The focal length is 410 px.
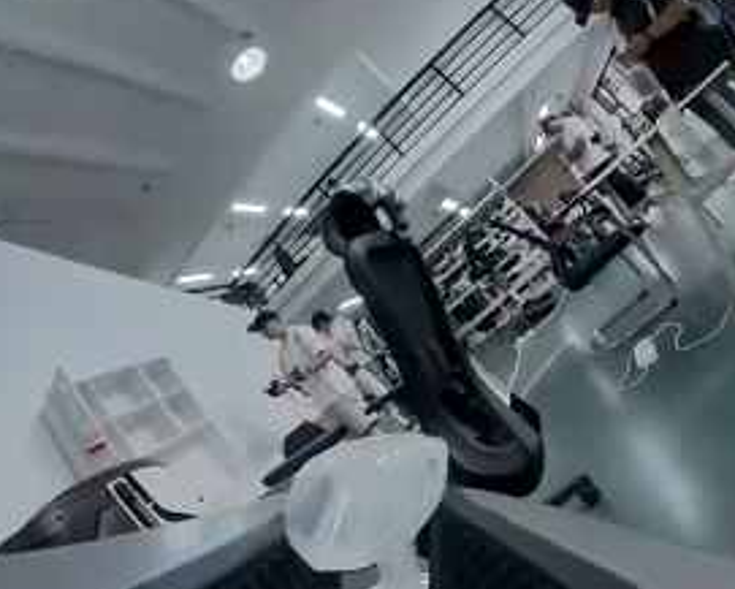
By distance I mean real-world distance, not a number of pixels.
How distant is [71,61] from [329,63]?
12.383 ft

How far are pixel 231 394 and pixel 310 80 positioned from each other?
204.02 inches

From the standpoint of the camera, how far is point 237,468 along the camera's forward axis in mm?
2860

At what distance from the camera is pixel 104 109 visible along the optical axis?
16.706ft

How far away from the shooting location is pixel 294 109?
6.470 m

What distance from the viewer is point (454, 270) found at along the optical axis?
234.83 inches

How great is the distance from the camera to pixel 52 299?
2738mm

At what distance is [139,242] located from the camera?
6952mm

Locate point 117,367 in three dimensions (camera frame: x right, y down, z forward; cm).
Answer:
(-184.3, 54.1, 276.9)

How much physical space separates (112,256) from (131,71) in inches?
129.89

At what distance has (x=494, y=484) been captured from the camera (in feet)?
2.756

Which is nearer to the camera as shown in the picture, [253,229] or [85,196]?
[85,196]

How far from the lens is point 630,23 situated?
4.970 ft

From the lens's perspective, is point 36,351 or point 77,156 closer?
point 36,351

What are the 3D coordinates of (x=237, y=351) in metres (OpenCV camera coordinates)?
(-1.266, 0.554, 3.888)

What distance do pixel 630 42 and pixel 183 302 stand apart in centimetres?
399.5

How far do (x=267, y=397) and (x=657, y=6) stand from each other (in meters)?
3.957

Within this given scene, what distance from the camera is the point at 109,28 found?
422.1cm

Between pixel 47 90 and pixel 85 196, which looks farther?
pixel 85 196

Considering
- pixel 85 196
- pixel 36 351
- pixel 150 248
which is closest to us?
pixel 36 351

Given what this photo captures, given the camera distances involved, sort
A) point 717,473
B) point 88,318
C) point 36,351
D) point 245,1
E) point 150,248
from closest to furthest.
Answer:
point 717,473, point 36,351, point 88,318, point 245,1, point 150,248

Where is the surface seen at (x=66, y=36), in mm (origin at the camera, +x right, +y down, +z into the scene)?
(-3728, -3135, 3923)

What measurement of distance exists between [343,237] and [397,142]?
217.34 inches
